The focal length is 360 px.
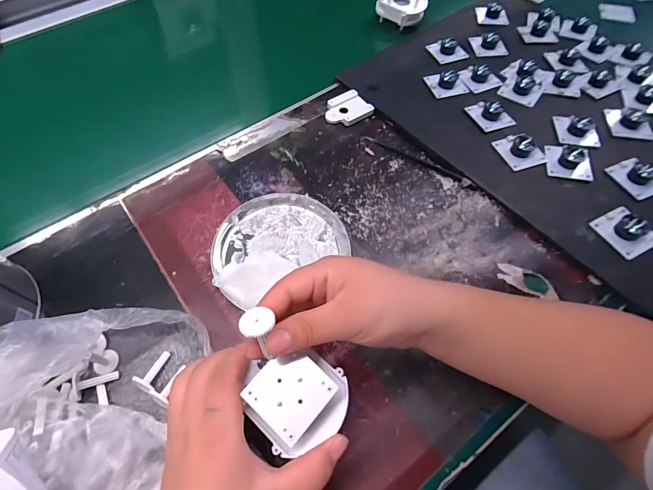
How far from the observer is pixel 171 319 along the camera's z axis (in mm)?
275

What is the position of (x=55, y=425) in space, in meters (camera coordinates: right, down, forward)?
(-0.196, 0.130, 0.250)

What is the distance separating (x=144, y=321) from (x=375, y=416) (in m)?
0.19

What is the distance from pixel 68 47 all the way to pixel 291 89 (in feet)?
1.69

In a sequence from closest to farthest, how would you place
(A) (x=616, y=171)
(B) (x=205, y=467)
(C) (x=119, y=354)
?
(B) (x=205, y=467)
(C) (x=119, y=354)
(A) (x=616, y=171)

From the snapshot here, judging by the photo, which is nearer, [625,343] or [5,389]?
[5,389]

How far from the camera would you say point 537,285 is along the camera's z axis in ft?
1.13

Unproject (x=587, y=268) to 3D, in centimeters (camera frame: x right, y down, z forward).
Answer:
(23.5, 2.0, 35.0)

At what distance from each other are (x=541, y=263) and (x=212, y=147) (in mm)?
363

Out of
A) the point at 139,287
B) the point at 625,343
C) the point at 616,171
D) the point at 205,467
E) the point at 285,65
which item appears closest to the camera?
the point at 205,467

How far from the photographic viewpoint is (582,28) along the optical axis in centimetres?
53.6

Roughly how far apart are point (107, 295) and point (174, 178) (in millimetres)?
143

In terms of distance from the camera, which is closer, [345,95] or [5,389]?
[5,389]

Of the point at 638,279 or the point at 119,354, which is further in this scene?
the point at 638,279

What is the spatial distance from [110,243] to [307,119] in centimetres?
26.4

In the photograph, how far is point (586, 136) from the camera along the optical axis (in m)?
0.43

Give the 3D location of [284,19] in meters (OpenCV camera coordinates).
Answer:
(-0.101, -0.535, 0.827)

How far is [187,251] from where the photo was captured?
0.34 metres

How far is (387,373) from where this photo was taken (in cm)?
30.3

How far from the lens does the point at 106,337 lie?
0.30 meters

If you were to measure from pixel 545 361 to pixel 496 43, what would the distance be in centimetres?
44.8

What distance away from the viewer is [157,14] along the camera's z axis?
62.8cm

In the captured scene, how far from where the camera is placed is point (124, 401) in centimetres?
28.1
